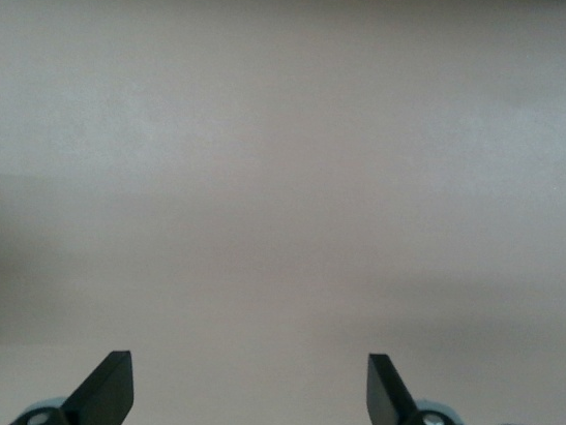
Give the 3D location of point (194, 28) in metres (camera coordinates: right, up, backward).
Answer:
(-0.128, 0.264, -0.574)

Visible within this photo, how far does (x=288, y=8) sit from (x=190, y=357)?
0.532 meters

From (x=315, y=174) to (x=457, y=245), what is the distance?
9.28 inches

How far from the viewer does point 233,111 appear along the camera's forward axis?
580 millimetres

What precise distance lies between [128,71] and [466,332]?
629 mm

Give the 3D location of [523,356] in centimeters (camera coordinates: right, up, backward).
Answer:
(36.2, -21.7, -59.8)

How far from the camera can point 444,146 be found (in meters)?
0.581

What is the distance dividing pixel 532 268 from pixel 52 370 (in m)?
0.743

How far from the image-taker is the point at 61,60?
0.578m

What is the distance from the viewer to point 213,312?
23.56 inches

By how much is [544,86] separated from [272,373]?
1.904 feet

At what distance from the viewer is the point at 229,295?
59.7 cm

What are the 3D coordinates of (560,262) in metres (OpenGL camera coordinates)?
(0.411, -0.074, -0.589)

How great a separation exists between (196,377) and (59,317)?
8.94 inches

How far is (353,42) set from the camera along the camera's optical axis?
0.573 m

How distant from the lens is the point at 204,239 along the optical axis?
59.2cm

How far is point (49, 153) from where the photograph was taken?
58.6 centimetres

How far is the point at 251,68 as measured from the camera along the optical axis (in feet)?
1.891
